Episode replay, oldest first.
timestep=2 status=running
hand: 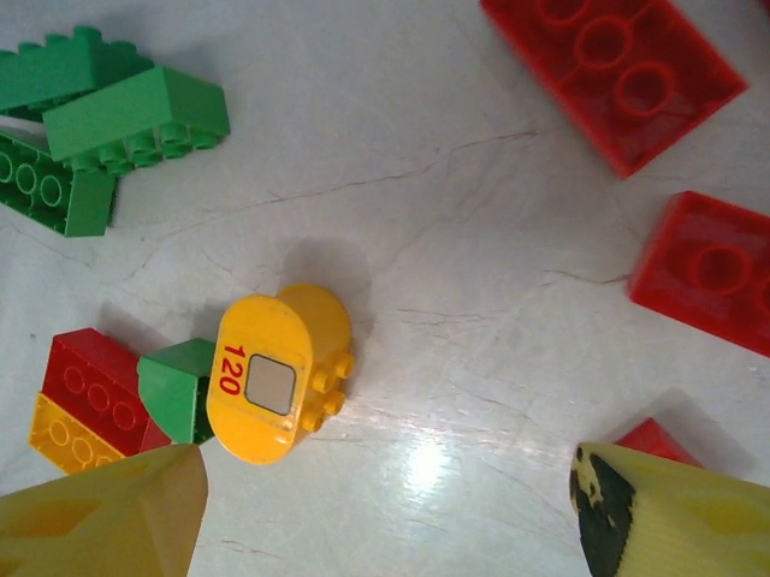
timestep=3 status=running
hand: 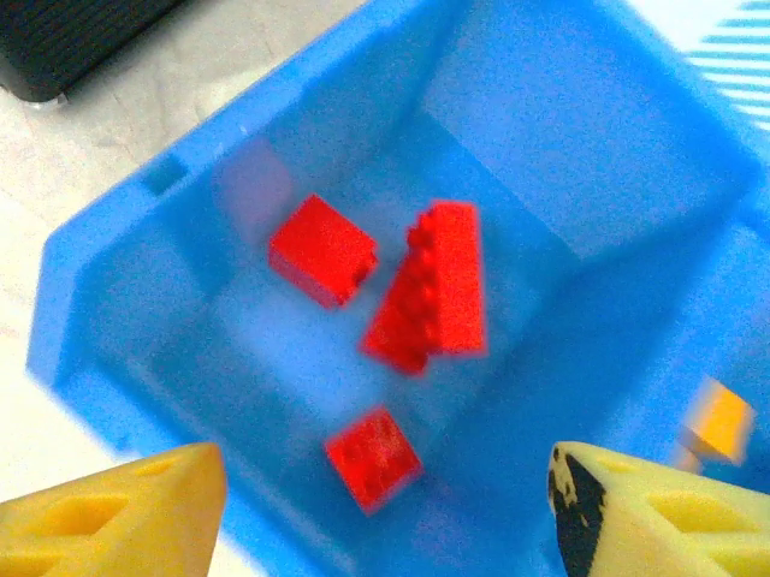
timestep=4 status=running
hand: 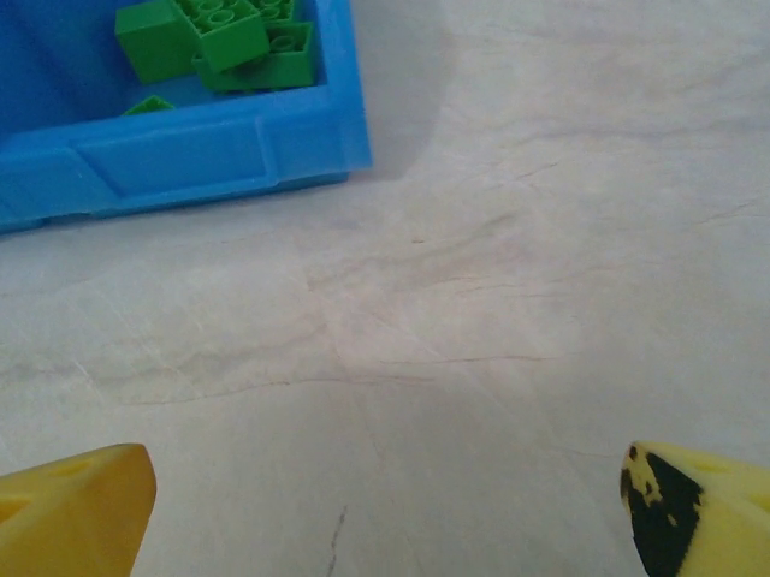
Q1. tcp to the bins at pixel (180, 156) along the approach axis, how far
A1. 11.7 cm

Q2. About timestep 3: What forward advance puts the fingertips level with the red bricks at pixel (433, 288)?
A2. 10.4 cm

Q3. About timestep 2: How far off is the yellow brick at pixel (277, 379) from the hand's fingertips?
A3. 7.7 cm

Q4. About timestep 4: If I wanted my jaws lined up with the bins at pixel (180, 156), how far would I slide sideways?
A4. 7.8 cm to the left

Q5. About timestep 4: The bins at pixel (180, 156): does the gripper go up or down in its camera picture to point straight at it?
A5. up

